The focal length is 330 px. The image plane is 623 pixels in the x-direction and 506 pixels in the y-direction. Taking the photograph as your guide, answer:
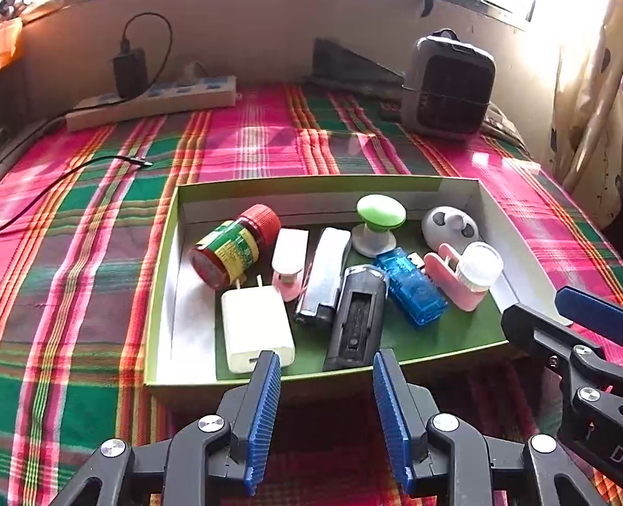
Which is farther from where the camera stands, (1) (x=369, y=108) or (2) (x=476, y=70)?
(1) (x=369, y=108)

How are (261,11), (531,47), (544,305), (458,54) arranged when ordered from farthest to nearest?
(531,47), (261,11), (458,54), (544,305)

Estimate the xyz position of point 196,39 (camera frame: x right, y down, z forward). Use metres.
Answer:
(-0.183, -0.339, 0.425)

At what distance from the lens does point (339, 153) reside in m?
0.34

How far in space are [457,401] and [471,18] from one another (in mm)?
619

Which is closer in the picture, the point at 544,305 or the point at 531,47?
the point at 544,305

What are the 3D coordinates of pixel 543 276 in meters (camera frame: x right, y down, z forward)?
(0.158, 0.014, 0.188)

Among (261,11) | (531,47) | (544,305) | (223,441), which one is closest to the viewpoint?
(223,441)

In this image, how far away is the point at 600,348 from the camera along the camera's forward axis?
8.6 centimetres

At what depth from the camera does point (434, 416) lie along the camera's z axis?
7.6 centimetres

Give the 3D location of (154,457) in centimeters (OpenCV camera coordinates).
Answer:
(-4.1, 5.1, 6.6)

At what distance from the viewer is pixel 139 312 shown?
0.602ft

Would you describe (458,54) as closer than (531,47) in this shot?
Yes

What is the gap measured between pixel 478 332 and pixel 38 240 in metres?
0.35

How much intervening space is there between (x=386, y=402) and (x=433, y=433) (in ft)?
0.07

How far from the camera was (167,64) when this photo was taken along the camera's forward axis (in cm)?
43.9

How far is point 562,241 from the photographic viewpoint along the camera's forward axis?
278mm

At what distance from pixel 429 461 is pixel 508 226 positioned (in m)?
0.21

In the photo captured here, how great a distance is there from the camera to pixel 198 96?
394 mm

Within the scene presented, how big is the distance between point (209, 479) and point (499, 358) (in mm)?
169

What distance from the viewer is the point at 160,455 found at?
67 mm

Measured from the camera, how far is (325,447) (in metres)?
0.14

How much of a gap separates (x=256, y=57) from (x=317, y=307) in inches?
18.03
